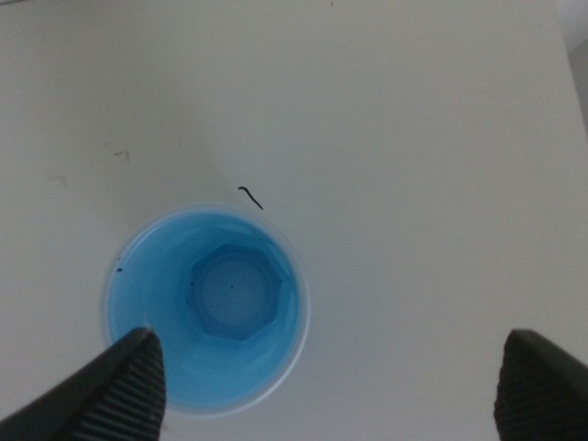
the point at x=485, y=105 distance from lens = 28.6 cm
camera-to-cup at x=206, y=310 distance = 28.0 cm
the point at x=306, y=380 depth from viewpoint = 27.7 cm
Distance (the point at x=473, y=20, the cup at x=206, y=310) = 20.4 cm
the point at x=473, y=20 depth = 28.9 cm
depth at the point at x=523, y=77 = 28.6 cm
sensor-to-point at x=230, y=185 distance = 28.5 cm
